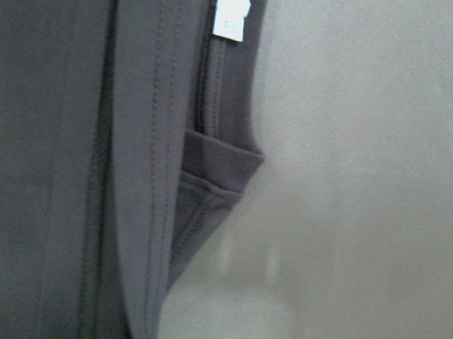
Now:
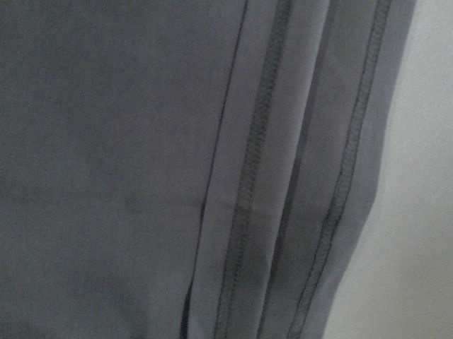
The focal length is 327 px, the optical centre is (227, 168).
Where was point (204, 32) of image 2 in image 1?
out of view
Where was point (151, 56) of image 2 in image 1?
out of view
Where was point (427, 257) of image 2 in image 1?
[340, 234]
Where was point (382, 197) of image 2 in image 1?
[279, 166]
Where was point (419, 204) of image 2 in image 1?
[325, 173]
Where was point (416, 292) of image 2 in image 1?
[331, 275]
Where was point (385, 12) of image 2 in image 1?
out of view
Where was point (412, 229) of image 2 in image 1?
[319, 202]
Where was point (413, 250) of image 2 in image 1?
[322, 226]
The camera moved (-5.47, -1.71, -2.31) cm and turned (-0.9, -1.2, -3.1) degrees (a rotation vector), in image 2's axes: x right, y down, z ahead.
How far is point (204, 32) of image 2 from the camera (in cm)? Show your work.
In image 1: out of view, so can't triangulate
Depth: about 14.2 cm
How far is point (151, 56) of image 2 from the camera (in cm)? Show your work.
In image 1: out of view, so can't triangulate
Depth: about 13.9 cm
